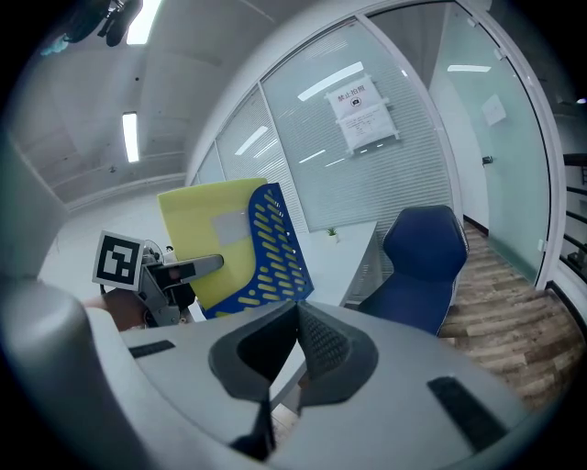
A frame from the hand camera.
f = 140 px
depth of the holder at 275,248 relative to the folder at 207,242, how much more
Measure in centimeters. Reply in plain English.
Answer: About 9.1 cm.
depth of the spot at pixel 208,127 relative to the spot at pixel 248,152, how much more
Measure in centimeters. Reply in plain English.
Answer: About 30.5 cm.
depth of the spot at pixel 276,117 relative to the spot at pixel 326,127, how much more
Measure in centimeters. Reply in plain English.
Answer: About 18.1 cm.
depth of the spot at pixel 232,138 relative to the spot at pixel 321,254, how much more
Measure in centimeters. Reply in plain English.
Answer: About 80.4 cm.
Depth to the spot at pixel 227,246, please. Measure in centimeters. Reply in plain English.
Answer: Depth: 22.8 cm.
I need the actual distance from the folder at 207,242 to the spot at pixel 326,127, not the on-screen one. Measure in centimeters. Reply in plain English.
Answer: Estimated: 104.6 cm.
